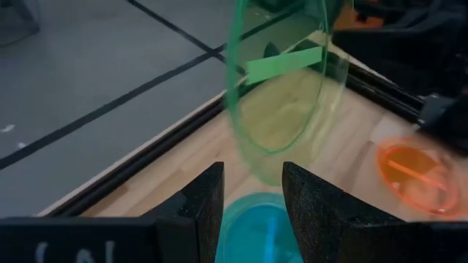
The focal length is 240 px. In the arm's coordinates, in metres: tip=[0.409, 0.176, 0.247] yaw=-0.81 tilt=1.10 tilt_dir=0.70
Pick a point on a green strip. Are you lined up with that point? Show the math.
Green strip: at (267, 68)
Spot straight below the gripper: below the image
Error right in the image ~ 0.006 m
Error up in the image ~ 0.063 m
Image right, in the arm's axes = (cos(yaw), sin(yaw)) = (cos(-0.81), sin(-0.81)) = (0.689, -0.724)
Image up, in the arm's axes = (-sin(yaw), cos(yaw)) = (0.724, 0.689)
Move = error right * image right + error up * image up = 0.006 * (0.689, -0.724) + 0.063 * (0.724, 0.689) = (0.050, 0.039) m
Target = tip + move = (0.409, 0.176) + (0.050, 0.039) = (0.459, 0.215) m
Length of the move = sqrt(0.050**2 + 0.039**2) = 0.063 m
Lined up (within 0.02 m)? 0.063 >= 0.02, so no
